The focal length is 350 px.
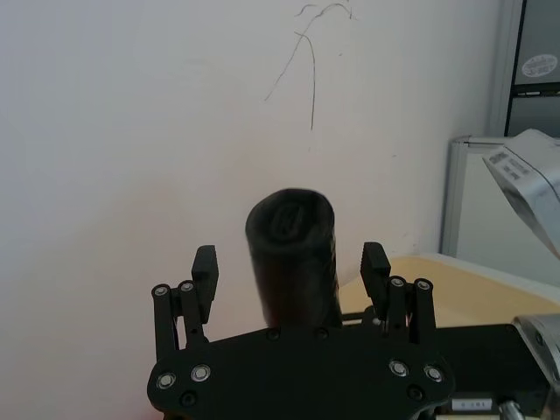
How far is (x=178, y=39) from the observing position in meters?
0.26

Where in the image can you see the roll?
[293,254]

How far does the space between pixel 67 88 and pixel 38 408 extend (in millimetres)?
241

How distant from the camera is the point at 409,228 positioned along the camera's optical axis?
24.30 inches

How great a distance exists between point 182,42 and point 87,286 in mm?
204

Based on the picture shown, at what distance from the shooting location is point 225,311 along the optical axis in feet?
1.23

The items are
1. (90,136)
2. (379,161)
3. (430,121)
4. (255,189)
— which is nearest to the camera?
(90,136)

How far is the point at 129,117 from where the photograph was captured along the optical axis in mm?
254

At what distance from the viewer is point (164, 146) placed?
27.8 centimetres

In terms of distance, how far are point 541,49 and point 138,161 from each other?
84.7cm

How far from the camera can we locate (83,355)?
277mm

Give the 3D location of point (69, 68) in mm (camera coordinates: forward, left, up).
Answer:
(221, 136, 92)

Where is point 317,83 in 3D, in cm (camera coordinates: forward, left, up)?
(37.5, -4.2, 13.9)

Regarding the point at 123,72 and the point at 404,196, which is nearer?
the point at 123,72

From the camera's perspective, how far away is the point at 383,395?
10.0cm

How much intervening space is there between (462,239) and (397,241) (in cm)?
16.7

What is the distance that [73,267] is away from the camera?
0.26 m
